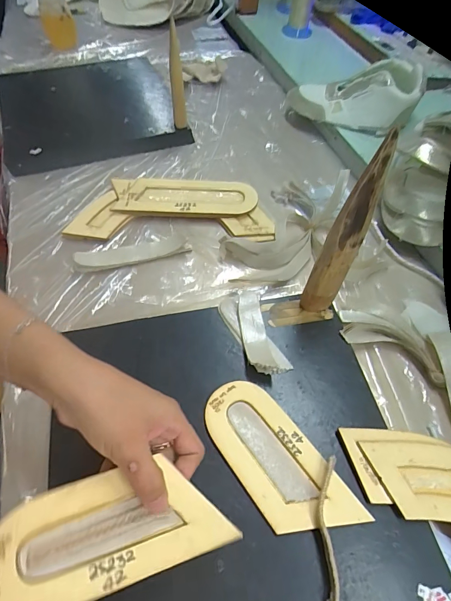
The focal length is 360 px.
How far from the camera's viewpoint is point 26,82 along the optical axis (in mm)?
720

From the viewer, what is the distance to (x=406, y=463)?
311 mm

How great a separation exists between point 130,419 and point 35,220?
0.389 m

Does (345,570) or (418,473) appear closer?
(345,570)

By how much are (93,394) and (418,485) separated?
0.276 m

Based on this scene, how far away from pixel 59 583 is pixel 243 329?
248mm

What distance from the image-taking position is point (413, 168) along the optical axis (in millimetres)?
513

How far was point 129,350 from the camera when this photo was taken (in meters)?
0.375

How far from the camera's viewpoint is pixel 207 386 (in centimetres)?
35.4

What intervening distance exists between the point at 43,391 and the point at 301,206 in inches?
16.93

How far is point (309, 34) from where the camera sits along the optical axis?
33.31 inches

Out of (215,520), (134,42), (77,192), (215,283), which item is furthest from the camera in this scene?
(134,42)

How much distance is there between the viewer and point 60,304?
1.392 ft

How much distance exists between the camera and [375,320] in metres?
0.407

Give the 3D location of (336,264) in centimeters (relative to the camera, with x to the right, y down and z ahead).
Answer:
(10.7, -3.4, 34.2)

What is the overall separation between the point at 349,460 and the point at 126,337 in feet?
0.815

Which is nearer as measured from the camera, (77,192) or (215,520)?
(215,520)

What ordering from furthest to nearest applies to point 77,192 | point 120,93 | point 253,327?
1. point 120,93
2. point 77,192
3. point 253,327

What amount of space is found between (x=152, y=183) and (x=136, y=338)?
10.30 inches

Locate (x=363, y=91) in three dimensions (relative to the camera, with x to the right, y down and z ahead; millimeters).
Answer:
(231, -351, 599)

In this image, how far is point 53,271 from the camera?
18.06 inches

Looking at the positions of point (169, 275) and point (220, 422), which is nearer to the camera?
point (220, 422)

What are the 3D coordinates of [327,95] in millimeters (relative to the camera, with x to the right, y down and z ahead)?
(185, -372, 648)
